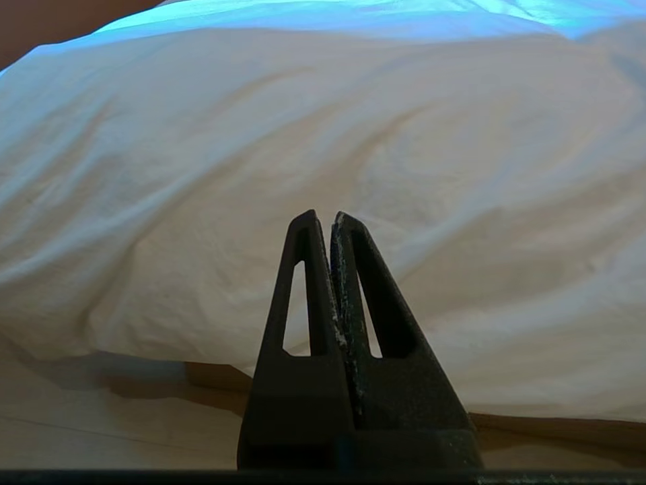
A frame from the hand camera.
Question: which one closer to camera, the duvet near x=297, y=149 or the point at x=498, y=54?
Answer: duvet near x=297, y=149

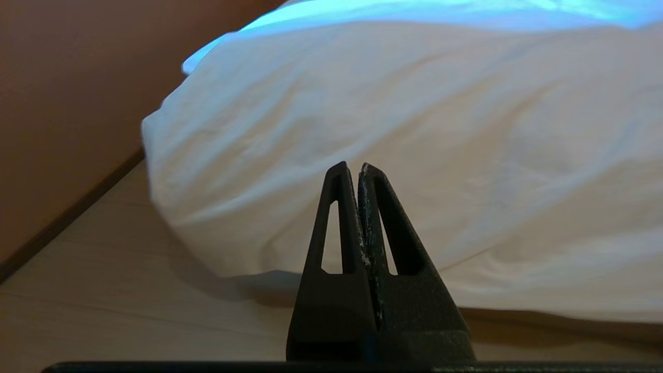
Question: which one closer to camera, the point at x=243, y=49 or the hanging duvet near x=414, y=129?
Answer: hanging duvet near x=414, y=129

